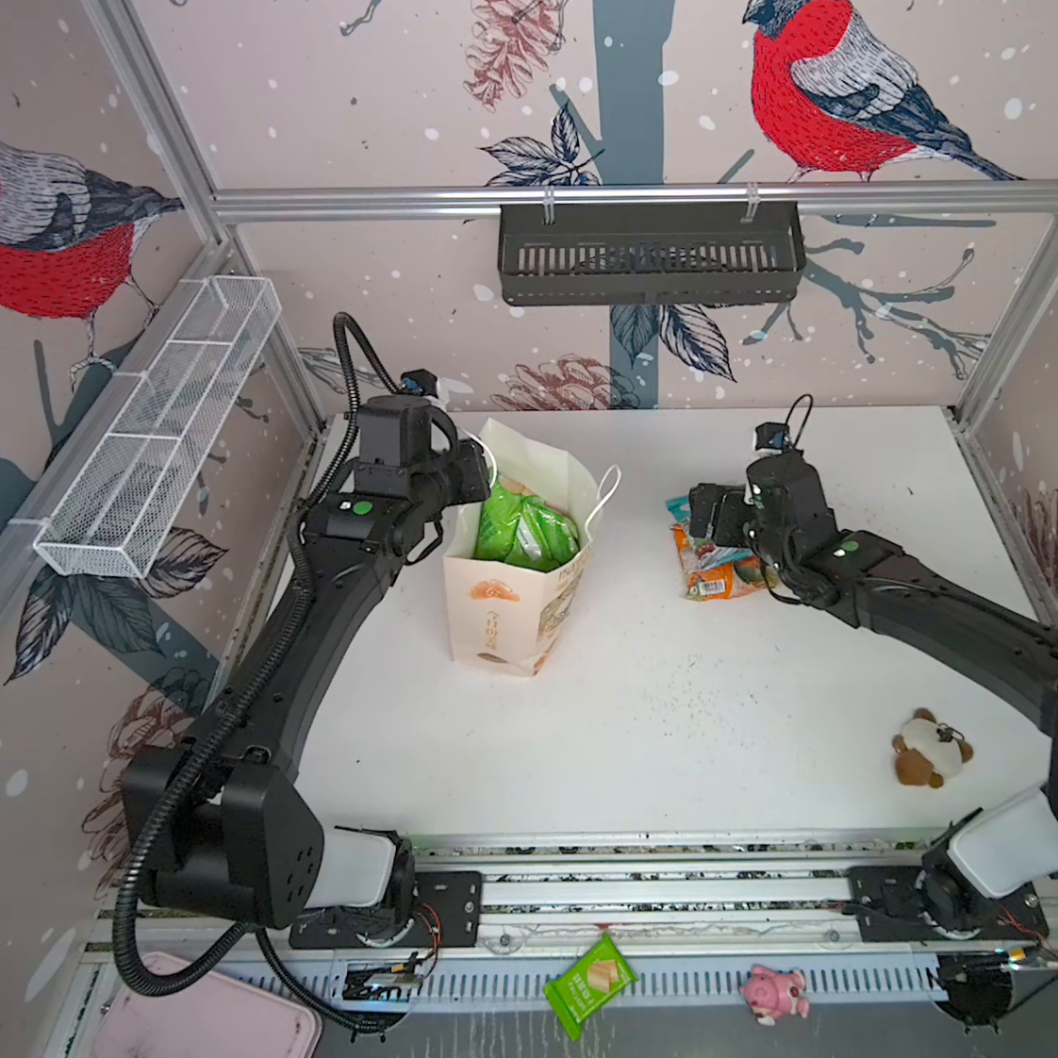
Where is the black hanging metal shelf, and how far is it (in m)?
(615, 258), 1.067 m
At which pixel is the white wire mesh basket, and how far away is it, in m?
(229, 319), 0.933 m
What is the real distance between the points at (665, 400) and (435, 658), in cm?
60.6
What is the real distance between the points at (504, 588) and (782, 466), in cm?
32.5
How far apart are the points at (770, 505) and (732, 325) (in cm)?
55.5
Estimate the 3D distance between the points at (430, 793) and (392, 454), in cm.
47.0
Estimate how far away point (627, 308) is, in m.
1.113
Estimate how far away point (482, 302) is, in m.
1.096
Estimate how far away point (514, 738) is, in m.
0.876
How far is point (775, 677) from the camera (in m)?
0.927
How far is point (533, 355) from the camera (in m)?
1.178
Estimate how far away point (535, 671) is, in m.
0.911
